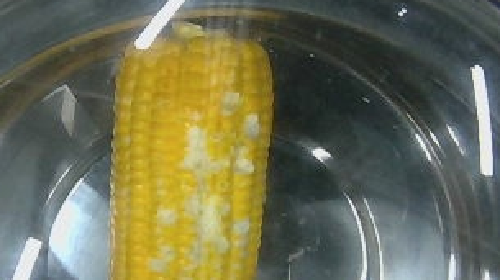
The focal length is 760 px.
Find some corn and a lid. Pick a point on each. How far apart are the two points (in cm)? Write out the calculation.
Corn: pixel (192, 99), depth ≈ 22.1 cm
Lid: pixel (463, 233), depth ≈ 26.6 cm
Offset across the image ≈ 10.4 cm
Depth offset = 26.6 − 22.1 = 4.5 cm
Distance = √(offset across the image² + depth offset²) = √(10.4² + 4.5²) = 11.3 cm
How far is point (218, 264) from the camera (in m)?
0.235
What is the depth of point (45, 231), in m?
0.288
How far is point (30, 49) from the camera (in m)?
0.194
